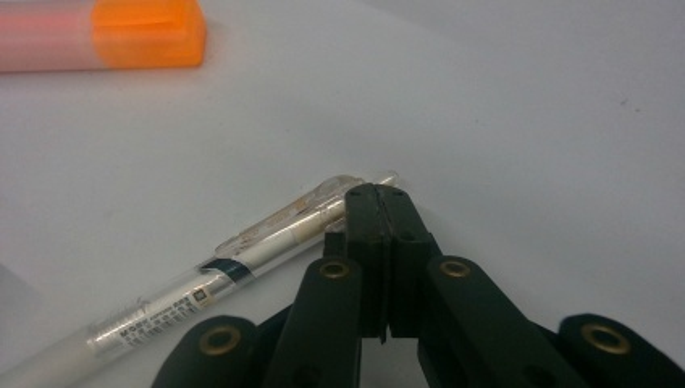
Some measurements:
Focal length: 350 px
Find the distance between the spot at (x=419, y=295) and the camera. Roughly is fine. approx. 73 millimeters
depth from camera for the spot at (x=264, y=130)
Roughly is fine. approx. 129 millimeters
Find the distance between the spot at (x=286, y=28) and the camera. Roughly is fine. approx. 150 millimeters
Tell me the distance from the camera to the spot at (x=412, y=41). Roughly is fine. approx. 148 millimeters
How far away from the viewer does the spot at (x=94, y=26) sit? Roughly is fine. approx. 127 millimeters
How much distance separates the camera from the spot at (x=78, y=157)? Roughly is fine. approx. 123 millimeters
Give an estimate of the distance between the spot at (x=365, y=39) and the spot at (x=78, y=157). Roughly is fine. approx. 118 millimeters
